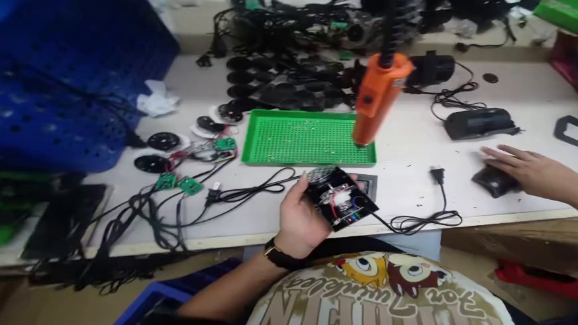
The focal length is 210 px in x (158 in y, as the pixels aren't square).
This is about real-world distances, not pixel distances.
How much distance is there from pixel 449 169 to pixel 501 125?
0.16 m

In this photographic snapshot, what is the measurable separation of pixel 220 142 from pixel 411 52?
0.57 meters

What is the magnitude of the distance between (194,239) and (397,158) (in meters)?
0.41

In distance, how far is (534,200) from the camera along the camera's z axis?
304 mm

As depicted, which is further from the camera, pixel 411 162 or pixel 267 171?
pixel 267 171

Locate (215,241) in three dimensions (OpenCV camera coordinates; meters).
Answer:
(-0.112, 0.172, 0.405)

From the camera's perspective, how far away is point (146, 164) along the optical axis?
44.9 cm

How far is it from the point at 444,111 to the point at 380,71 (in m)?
0.41

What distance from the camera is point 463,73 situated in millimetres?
443

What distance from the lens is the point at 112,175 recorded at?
19.40 inches

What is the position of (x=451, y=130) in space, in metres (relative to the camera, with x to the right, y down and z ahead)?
(0.345, -0.095, 0.382)

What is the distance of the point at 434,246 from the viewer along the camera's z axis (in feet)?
1.31

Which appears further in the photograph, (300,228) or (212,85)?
(212,85)

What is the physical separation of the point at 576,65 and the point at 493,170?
500 mm

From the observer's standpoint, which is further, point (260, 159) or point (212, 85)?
point (212, 85)

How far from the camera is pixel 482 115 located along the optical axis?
32.4 centimetres

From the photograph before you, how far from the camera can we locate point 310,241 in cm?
29.0

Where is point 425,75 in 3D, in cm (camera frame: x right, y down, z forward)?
(27.9, -24.2, 38.5)

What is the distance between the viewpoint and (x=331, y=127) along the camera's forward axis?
1.463 ft

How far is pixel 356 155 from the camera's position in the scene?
1.340 feet

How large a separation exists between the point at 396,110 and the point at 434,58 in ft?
0.49
